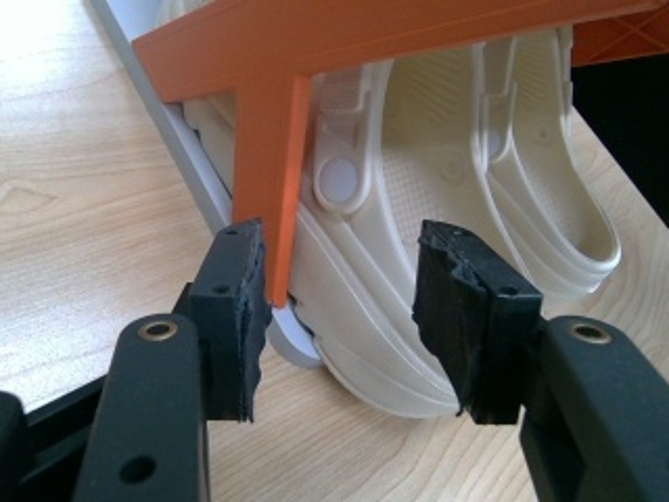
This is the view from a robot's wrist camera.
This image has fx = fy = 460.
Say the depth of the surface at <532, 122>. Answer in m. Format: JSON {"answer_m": 0.284}
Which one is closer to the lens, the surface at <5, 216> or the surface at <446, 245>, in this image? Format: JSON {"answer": "surface at <446, 245>"}
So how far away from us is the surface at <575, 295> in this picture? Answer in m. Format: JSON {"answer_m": 0.253}
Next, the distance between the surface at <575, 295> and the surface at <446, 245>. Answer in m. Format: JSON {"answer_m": 0.191}
